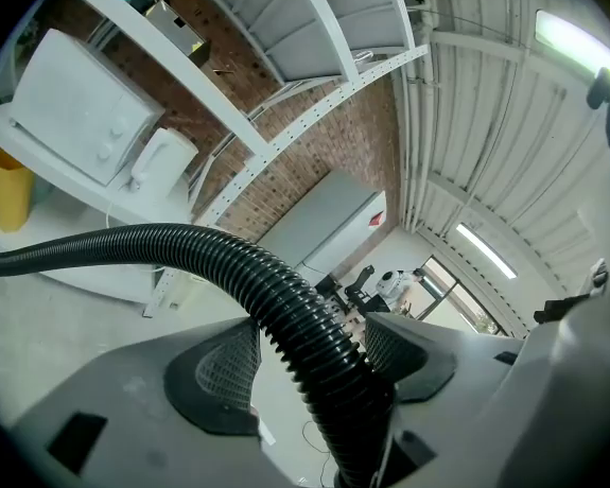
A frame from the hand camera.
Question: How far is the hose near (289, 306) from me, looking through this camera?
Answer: That's 9.1 cm.

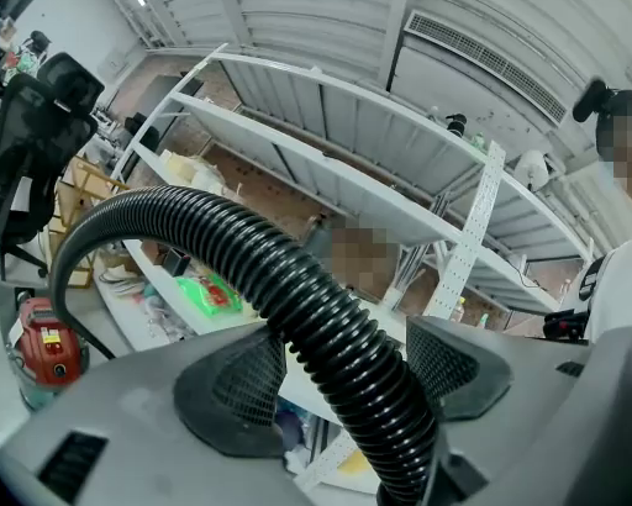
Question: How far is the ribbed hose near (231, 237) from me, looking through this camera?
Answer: That's 10.2 cm.

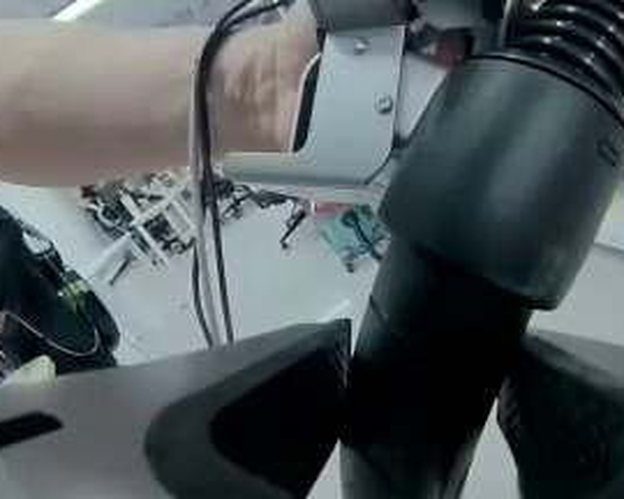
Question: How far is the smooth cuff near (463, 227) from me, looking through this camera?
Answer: That's 7.6 cm.

